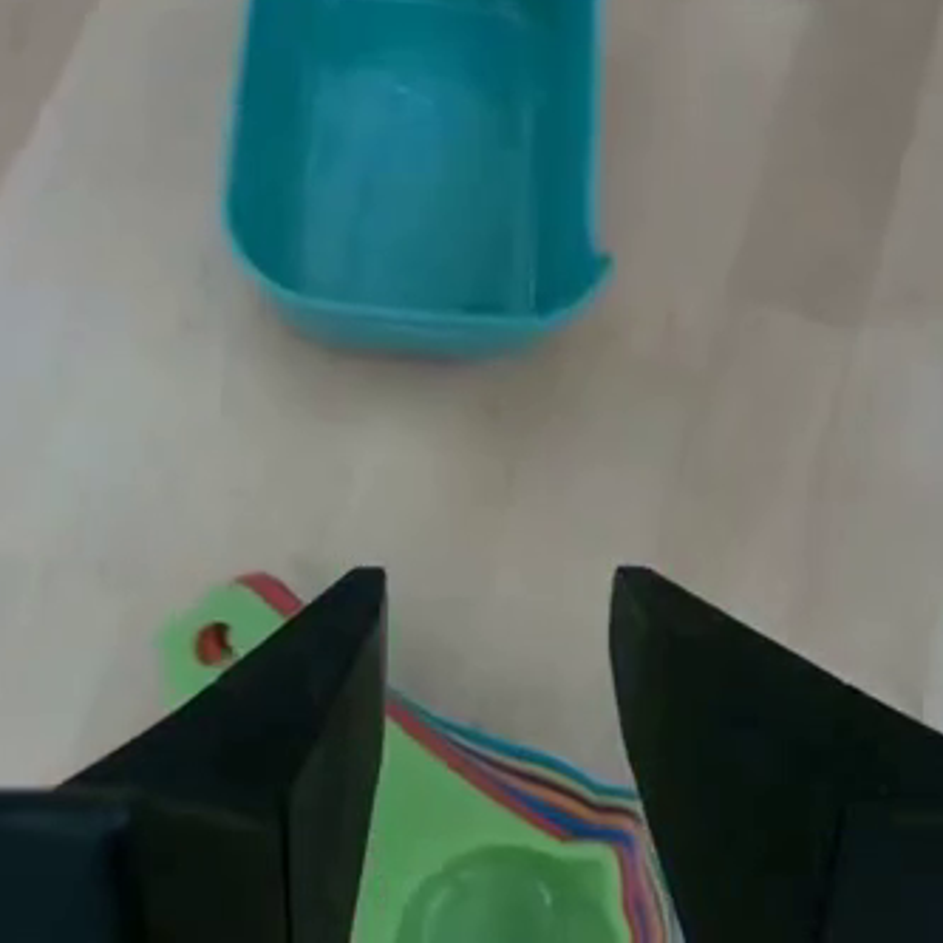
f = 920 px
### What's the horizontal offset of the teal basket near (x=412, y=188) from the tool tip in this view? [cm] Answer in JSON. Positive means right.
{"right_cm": -1.0}

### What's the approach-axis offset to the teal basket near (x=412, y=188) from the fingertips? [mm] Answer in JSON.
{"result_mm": 220}

